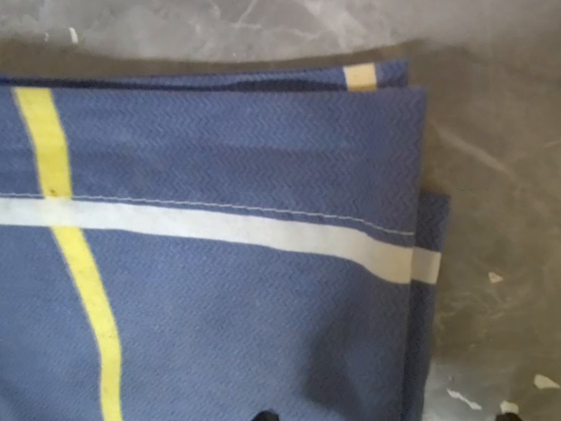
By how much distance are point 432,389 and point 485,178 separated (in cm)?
6.2

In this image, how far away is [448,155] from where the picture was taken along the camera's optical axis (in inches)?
3.44

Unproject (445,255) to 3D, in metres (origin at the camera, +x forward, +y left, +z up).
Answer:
(0.091, -0.046, -0.012)

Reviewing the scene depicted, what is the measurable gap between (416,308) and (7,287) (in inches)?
5.19

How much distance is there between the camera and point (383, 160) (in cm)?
8.3

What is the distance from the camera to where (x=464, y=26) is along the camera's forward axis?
0.267 feet

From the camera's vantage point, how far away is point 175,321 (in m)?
0.124

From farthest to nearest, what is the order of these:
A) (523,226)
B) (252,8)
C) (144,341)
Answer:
(144,341) → (252,8) → (523,226)

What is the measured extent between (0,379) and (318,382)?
0.383 ft

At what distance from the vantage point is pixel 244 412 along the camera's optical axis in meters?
0.120

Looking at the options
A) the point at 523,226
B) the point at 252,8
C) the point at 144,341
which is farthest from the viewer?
the point at 144,341

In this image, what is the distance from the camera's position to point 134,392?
5.40 inches

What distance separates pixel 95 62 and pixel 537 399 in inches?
6.57

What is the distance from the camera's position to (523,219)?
0.080 metres

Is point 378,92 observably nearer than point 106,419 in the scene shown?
Yes

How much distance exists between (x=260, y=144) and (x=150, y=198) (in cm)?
3.6

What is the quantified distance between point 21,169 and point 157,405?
0.080 m

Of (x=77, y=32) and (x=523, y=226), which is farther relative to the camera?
(x=77, y=32)

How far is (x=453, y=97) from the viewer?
0.278 ft

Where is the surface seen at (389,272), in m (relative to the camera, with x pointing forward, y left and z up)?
(0.085, -0.028, -0.015)

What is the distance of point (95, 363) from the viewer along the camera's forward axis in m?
0.141

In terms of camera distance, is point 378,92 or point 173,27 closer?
point 378,92

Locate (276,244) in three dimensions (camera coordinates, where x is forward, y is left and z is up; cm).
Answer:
(10.3, 0.0, -0.9)
